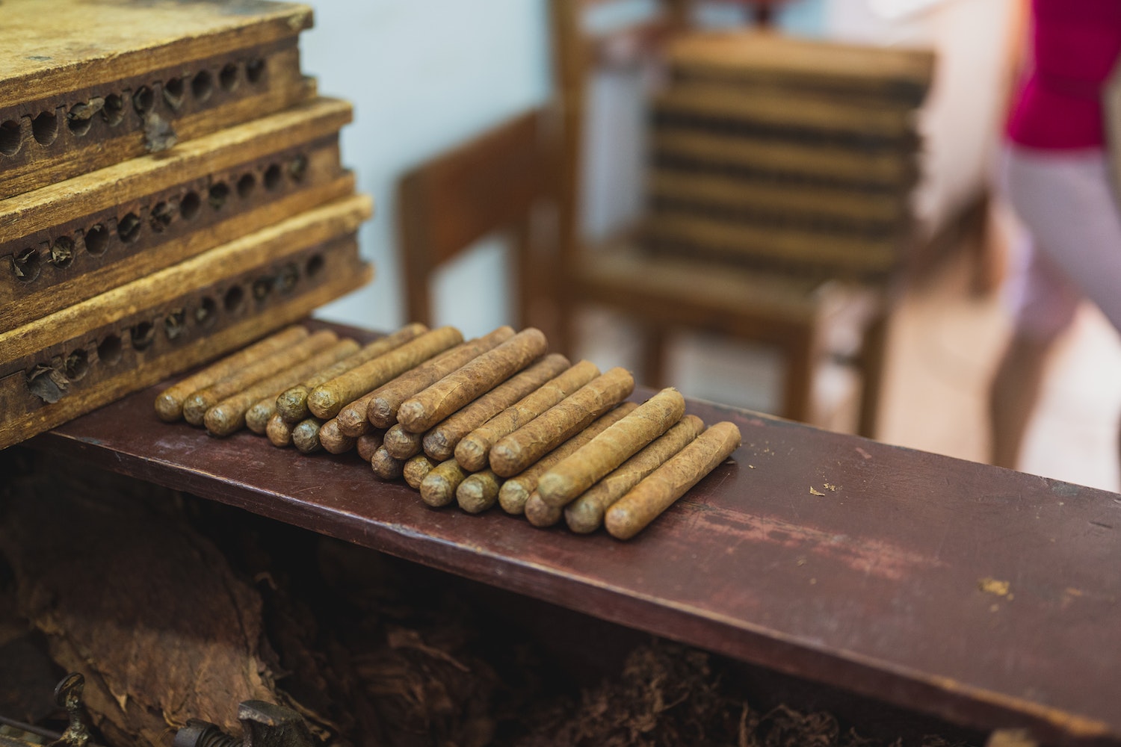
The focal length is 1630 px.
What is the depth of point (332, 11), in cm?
128.8
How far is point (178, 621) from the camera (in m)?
0.930
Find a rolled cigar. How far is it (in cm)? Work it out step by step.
Location: (269, 388)
Edges: (206, 426), (353, 341)
Apparent span = sqrt((353 - 206)^2 + (426 - 341)^2) = 170 px
Actual span ≈ 9.3 cm
Distance = focal length * actual span / apparent span = 1630 * 9.3 / 170 = 89.2 cm
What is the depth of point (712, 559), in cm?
77.4
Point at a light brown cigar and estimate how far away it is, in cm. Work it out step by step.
Location: (379, 371)
Edges: (309, 408), (457, 329)
Apparent span = sqrt((457 - 309)^2 + (408 - 329)^2) = 168 px
Actual span ≈ 9.1 cm
Distance = focal length * actual span / apparent span = 1630 * 9.1 / 168 = 88.3 cm
